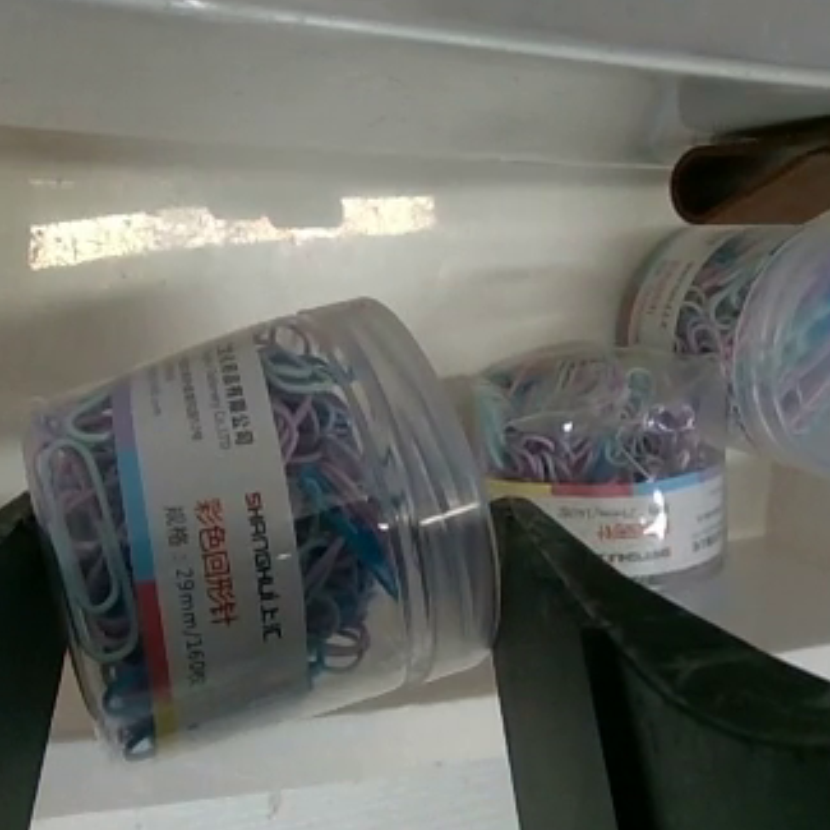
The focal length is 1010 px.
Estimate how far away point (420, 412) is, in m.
0.132
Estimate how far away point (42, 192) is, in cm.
22.6
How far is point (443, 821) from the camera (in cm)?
29.2
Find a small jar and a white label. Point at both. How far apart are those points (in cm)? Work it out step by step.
Small jar: pixel (266, 517), depth: about 12.2 cm
White label: pixel (197, 453), depth: about 12.4 cm
Offset across the image: about 1.1 cm
Depth offset = 12.4 - 12.2 = 0.2 cm
Total distance = sqrt(offset across the image^2 + depth offset^2) = sqrt(1.1^2 + 0.2^2) = 1.1 cm
